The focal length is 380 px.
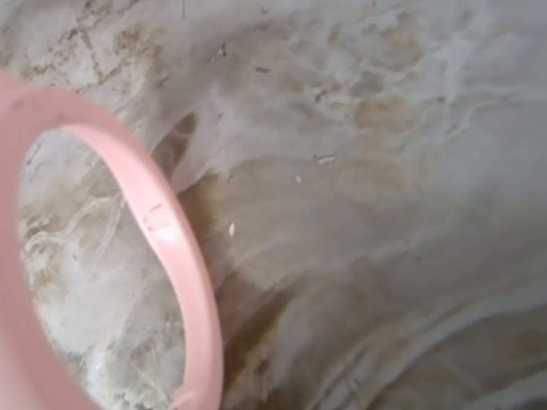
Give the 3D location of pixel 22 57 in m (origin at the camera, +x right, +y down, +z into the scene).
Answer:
(-0.087, -0.049, 0.117)

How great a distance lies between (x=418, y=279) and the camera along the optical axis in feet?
0.297

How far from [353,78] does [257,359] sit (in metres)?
0.067

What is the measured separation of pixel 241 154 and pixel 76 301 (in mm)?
67

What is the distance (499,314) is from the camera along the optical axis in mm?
87

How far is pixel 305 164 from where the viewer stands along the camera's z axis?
0.096 m

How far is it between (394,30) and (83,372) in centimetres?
11.9

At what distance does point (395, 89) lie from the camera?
0.093 meters

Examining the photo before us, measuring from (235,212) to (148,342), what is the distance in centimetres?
4.3

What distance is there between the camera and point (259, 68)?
0.327 feet

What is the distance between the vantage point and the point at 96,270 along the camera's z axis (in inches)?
4.21

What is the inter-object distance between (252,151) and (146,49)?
0.044 metres

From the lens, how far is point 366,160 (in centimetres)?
9.4

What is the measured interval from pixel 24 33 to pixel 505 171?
0.469 feet

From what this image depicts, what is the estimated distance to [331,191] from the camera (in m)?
0.095

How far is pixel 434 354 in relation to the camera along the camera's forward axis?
8.9 centimetres

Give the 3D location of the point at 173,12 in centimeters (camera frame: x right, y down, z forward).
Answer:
(-2.9, -5.1, 10.5)

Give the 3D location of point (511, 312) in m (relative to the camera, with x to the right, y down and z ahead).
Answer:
(0.044, 0.020, 0.087)
